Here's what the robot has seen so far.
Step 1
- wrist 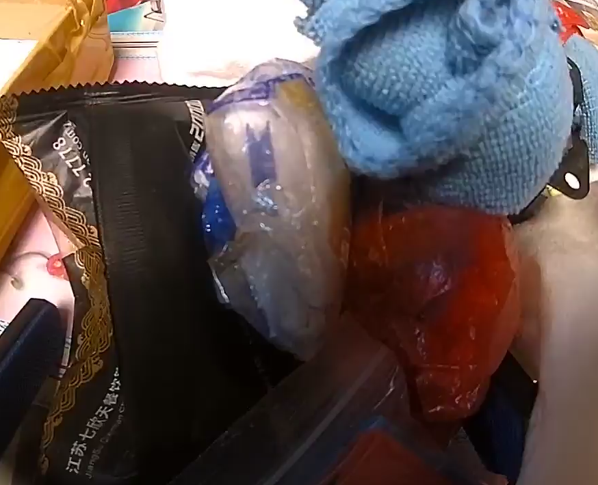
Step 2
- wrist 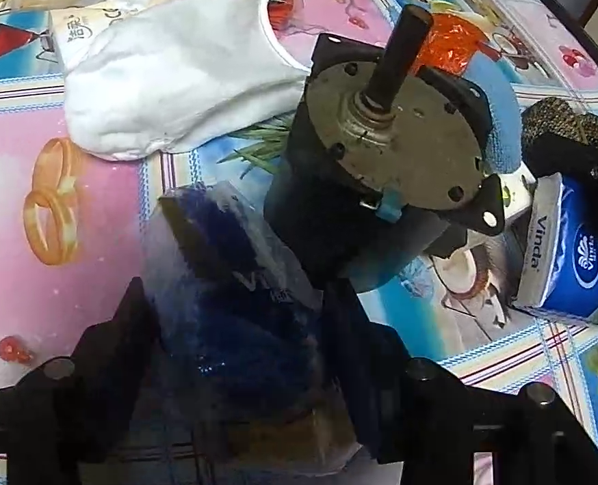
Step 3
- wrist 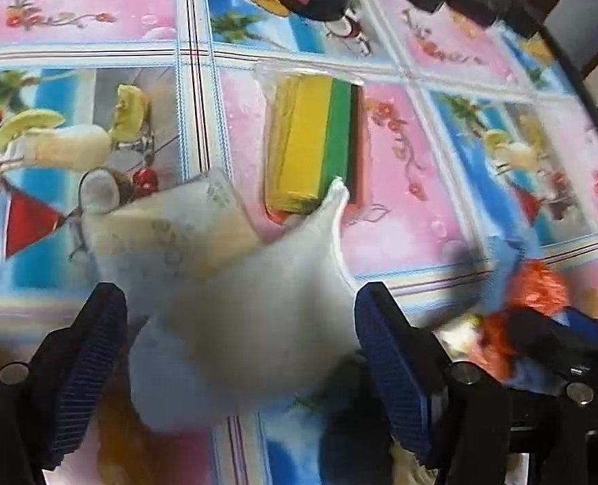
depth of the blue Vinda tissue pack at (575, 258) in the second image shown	14cm
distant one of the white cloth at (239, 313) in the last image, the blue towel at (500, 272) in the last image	The blue towel
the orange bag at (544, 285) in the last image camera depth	17cm
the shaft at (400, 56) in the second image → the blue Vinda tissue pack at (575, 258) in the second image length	11cm
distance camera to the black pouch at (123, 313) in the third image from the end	7cm
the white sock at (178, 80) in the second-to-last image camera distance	13cm
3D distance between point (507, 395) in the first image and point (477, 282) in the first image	3cm
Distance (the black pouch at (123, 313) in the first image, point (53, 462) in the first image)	4cm
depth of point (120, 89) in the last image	20cm
